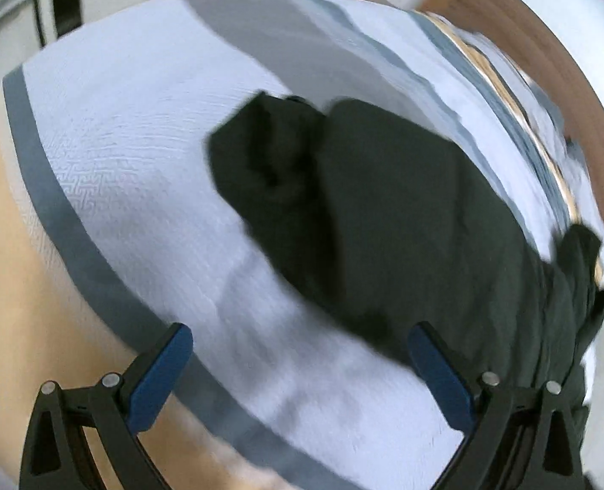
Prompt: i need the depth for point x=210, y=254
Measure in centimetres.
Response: roughly 13.6 cm

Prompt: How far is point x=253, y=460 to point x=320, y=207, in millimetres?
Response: roughly 149 mm

